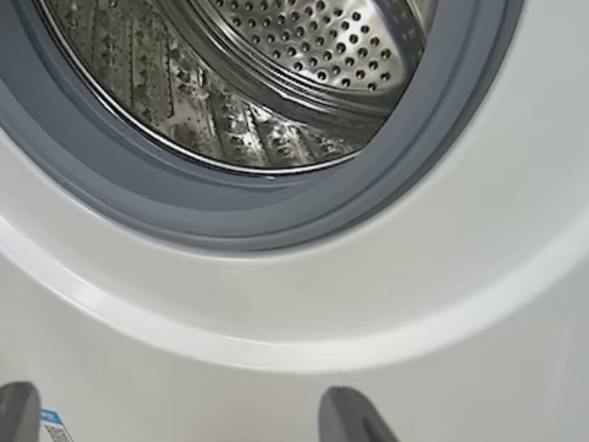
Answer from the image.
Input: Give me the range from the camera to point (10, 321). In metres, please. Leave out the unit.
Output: 0.527
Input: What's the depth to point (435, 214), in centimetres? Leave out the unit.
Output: 36.2
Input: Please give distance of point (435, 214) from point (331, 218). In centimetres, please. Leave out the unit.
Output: 5.4
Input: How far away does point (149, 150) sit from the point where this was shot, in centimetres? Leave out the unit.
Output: 47.7
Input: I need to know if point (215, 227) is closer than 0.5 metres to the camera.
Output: Yes.
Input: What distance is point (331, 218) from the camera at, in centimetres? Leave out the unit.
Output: 38.7
